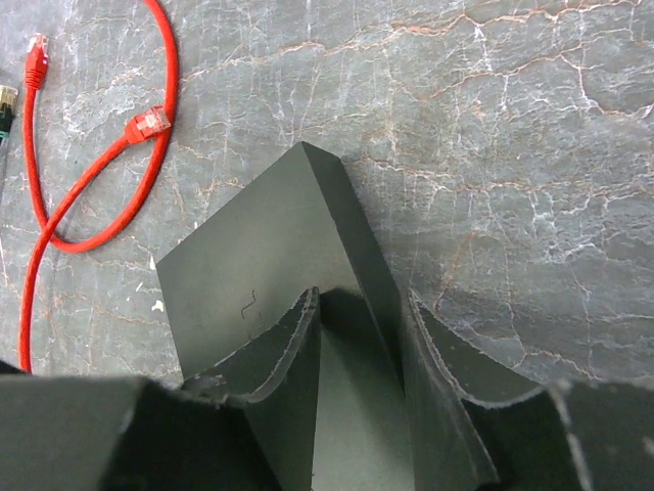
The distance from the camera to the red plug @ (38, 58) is 0.346 meters.
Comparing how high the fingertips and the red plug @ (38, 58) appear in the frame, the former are lower.
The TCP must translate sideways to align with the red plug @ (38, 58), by 0.258 meters left.
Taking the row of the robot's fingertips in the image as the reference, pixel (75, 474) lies below it.
